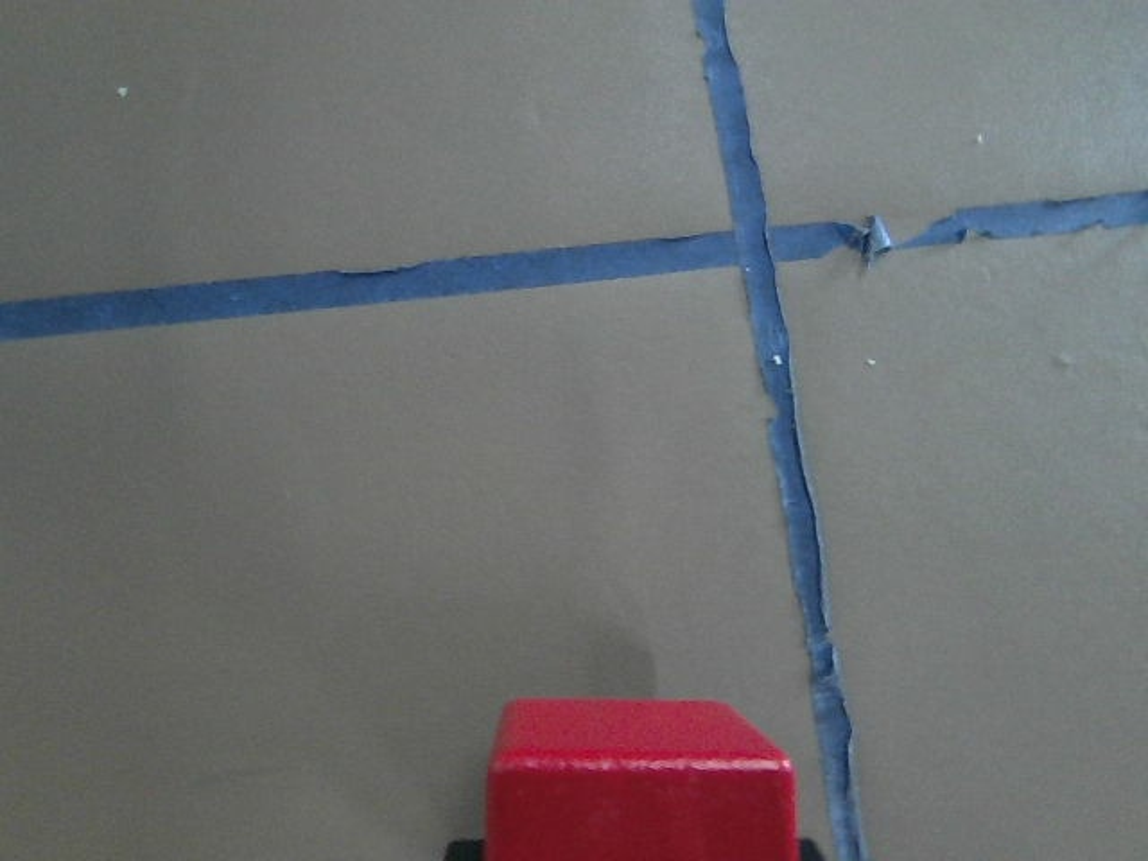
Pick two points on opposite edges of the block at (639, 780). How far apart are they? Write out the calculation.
Real size ~ 5.1 cm
Edges: (488, 780), (793, 780)
Apparent size = 793 - 488 = 305 px
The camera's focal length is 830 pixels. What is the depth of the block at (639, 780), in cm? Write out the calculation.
Depth = focal length * real size / apparent size = 830 * 5.1 / 305 = 13.9 cm
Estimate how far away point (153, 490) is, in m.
0.202
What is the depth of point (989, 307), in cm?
23.0
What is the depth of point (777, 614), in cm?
21.0
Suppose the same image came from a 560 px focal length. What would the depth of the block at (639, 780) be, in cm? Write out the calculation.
Depth = focal length * real size / apparent size = 560 * 5.1 / 305 = 9.4 cm
